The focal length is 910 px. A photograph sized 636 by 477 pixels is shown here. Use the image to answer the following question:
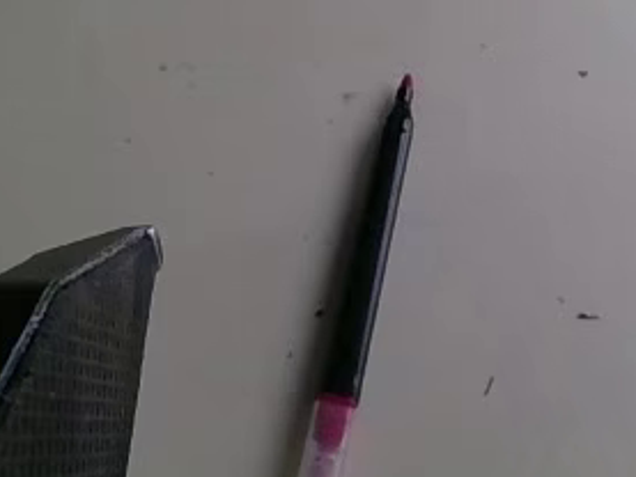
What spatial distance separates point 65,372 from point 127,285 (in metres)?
0.021

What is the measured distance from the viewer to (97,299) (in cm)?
8.7

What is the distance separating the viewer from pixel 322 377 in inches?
8.75

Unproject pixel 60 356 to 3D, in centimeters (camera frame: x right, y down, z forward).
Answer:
(-2.1, 1.0, 7.6)

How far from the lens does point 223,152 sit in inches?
9.98

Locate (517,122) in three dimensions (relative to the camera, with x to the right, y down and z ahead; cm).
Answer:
(6.2, -3.6, 27.9)

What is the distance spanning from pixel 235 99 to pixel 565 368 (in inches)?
4.68

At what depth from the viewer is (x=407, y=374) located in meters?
0.227

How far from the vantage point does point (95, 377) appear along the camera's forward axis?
0.084m

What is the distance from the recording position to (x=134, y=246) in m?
0.097

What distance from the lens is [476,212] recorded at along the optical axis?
0.258 metres

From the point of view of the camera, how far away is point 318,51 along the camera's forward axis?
0.279m

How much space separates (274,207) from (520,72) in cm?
10.0

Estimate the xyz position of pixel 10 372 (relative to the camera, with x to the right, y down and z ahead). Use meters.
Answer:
(-0.023, 0.010, 0.068)

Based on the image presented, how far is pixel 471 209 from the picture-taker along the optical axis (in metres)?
0.258
